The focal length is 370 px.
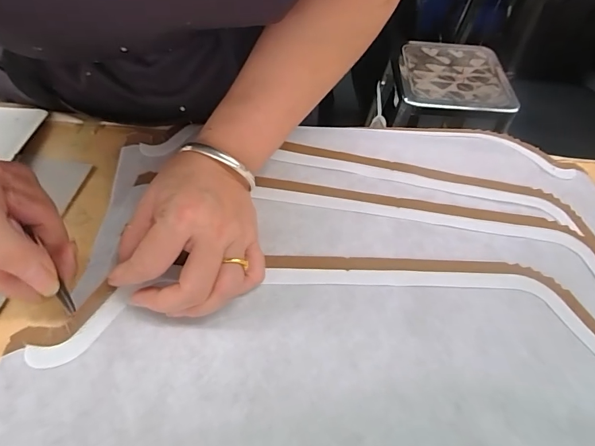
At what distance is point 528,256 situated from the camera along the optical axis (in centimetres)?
28.4

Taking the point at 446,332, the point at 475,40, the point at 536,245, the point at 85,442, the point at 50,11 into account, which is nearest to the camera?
the point at 50,11

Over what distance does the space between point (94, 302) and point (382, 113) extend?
0.948 metres

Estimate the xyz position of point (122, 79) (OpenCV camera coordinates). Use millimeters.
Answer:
(-139, -114, 301)

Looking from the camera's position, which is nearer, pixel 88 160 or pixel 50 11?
pixel 50 11

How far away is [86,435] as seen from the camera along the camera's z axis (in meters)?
0.205

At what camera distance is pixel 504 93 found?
888 mm

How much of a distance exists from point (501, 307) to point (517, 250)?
0.178ft

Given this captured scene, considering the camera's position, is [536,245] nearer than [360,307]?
No

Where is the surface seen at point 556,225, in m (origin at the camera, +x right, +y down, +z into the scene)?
(0.216, 0.002, 0.304)

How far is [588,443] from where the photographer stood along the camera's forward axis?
0.206 m

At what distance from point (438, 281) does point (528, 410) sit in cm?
9.3

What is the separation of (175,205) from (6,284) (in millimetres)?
109

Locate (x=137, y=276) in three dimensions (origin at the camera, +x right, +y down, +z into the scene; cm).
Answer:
(-9.4, 3.2, 22.3)

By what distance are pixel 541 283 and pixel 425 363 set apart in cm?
11.3

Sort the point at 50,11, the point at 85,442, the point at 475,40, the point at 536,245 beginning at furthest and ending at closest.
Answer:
the point at 475,40
the point at 536,245
the point at 85,442
the point at 50,11

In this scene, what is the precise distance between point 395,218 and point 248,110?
0.142 meters

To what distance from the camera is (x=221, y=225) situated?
0.776 feet

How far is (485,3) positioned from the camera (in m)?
1.538

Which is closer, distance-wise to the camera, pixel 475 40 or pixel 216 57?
pixel 216 57

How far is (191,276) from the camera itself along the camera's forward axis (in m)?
0.222

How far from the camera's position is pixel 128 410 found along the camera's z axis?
214 millimetres

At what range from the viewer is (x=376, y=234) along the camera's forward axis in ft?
0.953
